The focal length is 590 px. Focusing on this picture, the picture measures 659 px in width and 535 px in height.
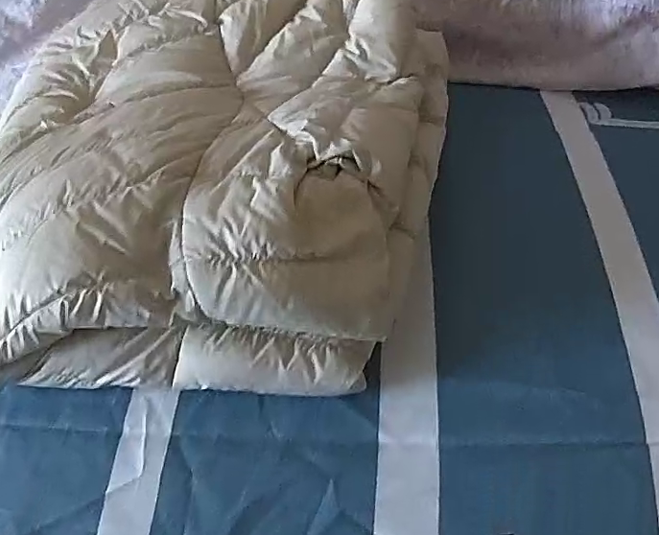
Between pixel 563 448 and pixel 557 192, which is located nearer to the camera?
pixel 563 448

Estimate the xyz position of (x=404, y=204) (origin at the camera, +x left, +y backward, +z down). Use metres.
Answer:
(-0.037, -0.289, -0.031)

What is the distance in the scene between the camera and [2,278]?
28.2 centimetres

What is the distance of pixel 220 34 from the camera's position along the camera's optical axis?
365 millimetres

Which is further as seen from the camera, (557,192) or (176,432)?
(557,192)

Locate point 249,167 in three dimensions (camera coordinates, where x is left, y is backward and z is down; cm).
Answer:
(3.6, -27.3, -4.7)

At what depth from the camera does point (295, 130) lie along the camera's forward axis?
0.29 metres

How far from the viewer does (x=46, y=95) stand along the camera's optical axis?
0.36 metres

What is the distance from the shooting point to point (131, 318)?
0.26m

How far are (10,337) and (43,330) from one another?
0.98 inches

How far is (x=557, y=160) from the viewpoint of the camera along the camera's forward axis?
384 millimetres

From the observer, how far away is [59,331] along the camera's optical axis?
0.27 meters

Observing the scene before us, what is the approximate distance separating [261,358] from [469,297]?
0.373ft

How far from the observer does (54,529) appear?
9.50 inches

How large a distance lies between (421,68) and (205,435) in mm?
248

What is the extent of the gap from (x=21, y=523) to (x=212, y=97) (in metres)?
0.25

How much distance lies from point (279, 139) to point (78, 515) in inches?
8.09

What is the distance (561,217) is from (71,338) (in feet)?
0.95

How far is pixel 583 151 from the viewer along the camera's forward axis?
0.39 metres

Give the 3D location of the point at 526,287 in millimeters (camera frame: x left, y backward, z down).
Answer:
(-105, -307, 7)

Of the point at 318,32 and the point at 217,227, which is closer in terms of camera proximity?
the point at 217,227
